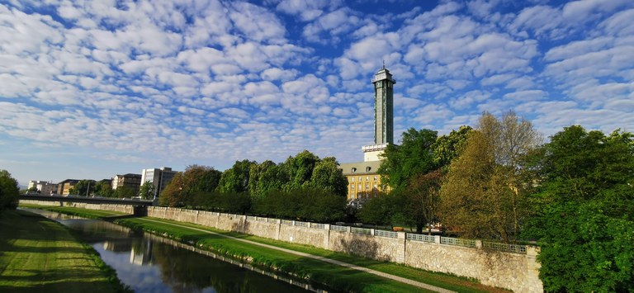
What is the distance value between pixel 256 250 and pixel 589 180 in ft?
105

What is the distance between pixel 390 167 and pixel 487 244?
27.7 meters

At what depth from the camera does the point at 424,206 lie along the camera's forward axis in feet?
135

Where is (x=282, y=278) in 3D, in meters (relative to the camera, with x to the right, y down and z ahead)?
(-3.00, 11.58, 30.55)

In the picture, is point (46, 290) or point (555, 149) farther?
point (555, 149)

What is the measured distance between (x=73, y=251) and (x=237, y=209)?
38469 millimetres

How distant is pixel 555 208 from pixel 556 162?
8736mm

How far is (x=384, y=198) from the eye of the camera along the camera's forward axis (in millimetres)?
44156

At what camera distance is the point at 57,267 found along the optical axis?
2462 centimetres

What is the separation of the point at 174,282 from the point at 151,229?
39861 mm

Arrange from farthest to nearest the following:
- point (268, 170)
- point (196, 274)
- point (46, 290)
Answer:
point (268, 170) > point (196, 274) > point (46, 290)

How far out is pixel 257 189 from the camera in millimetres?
73500

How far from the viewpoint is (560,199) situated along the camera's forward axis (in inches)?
938

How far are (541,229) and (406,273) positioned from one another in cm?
1093

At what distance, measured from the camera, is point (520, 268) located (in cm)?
2319

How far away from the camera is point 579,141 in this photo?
27438 mm

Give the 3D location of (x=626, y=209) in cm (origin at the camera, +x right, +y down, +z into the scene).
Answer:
(2011, 408, 2267)

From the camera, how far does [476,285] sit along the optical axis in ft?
81.6

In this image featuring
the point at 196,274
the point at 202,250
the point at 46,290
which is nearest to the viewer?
the point at 46,290

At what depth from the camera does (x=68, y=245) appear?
3622cm

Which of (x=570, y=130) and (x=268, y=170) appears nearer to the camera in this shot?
(x=570, y=130)

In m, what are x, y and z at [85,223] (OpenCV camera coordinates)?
(-48.96, 16.23, 73.69)

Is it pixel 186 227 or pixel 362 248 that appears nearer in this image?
pixel 362 248
